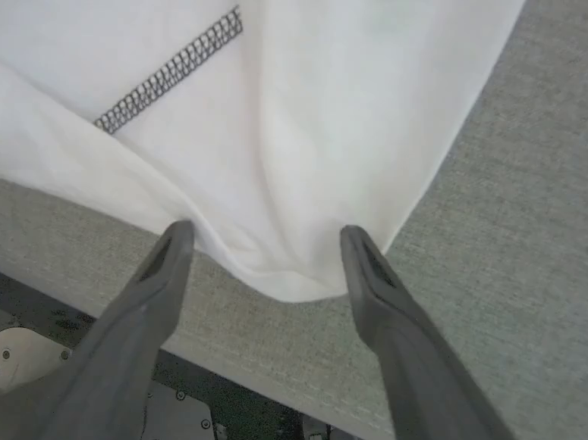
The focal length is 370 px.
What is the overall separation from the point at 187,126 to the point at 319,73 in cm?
4.5

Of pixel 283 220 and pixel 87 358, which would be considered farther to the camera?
pixel 283 220

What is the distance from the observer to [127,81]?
11.5cm

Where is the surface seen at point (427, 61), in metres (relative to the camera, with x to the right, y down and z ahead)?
(0.039, -0.046, 0.110)

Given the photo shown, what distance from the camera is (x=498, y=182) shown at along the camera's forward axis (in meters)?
0.12

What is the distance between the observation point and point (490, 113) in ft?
0.38

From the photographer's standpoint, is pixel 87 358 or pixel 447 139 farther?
pixel 447 139

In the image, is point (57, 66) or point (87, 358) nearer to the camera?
point (87, 358)

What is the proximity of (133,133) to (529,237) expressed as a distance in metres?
0.13

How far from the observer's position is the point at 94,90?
0.380ft

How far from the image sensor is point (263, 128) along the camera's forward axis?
0.361 ft

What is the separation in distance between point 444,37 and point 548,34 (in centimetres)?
3.2

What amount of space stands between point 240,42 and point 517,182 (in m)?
0.09

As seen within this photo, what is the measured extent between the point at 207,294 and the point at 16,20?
0.386 feet

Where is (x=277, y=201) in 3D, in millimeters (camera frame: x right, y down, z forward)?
(-5, -5, 113)

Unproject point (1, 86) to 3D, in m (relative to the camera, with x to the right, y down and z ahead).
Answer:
(-0.100, -0.046, 0.113)

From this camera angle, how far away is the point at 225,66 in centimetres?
11.3

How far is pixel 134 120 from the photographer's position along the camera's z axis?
0.12m

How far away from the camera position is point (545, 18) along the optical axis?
112 millimetres

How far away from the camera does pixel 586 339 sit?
122mm
